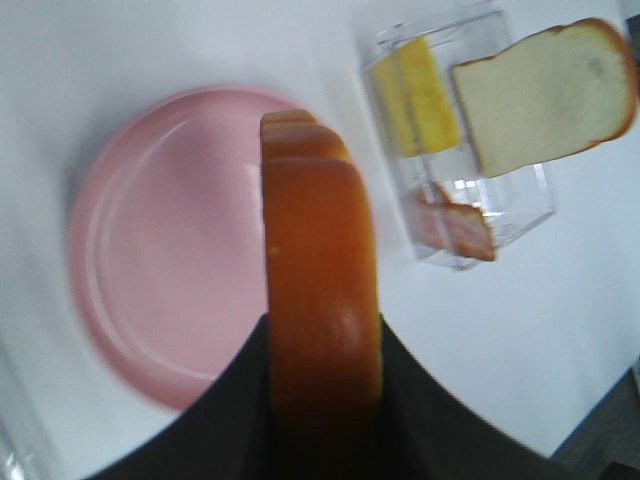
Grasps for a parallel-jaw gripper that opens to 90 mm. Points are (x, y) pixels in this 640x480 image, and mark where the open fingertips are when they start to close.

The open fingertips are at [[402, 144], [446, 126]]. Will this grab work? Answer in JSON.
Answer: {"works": true}

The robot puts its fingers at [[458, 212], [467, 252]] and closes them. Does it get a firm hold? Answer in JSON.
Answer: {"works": false, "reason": "too_narrow"}

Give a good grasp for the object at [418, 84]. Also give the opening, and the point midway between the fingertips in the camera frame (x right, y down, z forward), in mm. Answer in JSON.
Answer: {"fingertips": [[452, 182], [473, 281]], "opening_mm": 76, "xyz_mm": [107, 11, 366]}

